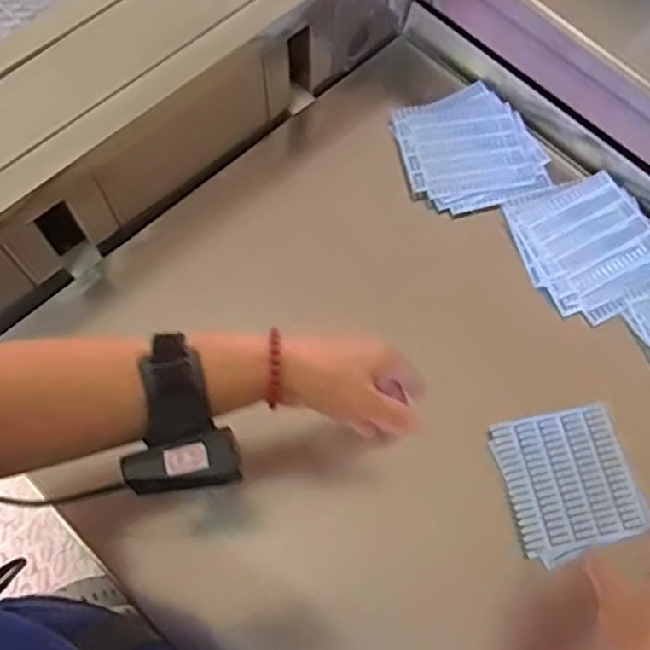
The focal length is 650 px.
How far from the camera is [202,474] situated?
15.71 inches

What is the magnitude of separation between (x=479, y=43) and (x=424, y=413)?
1.755ft

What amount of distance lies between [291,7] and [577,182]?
32.5 centimetres

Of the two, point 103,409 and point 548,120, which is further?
point 548,120

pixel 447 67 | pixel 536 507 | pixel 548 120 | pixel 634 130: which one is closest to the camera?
pixel 536 507

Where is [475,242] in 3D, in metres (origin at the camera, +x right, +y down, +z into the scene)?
(0.214, -0.116, 0.929)

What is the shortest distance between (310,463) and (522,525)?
0.728 ft

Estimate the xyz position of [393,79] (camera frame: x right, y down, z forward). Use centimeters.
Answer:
(8.2, -29.2, 79.0)

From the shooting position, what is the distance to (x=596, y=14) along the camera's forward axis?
0.787m

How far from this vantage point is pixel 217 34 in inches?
22.84

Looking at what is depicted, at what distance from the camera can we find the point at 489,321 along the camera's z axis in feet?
3.182

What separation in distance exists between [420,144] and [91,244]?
1.107 ft

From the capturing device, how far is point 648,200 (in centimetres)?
66.2

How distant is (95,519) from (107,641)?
0.238m

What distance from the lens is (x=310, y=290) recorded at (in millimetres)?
949

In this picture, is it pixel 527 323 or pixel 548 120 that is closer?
pixel 548 120

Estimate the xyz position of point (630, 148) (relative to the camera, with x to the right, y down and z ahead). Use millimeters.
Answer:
(299, -171, 637)

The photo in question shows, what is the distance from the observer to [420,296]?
96.8 cm

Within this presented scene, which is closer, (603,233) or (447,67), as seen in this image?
(603,233)

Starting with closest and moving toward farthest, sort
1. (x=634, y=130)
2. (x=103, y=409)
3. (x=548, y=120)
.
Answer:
(x=103, y=409) → (x=634, y=130) → (x=548, y=120)

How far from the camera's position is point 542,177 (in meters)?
0.663

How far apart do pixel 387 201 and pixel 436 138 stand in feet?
0.747

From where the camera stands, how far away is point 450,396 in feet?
3.261
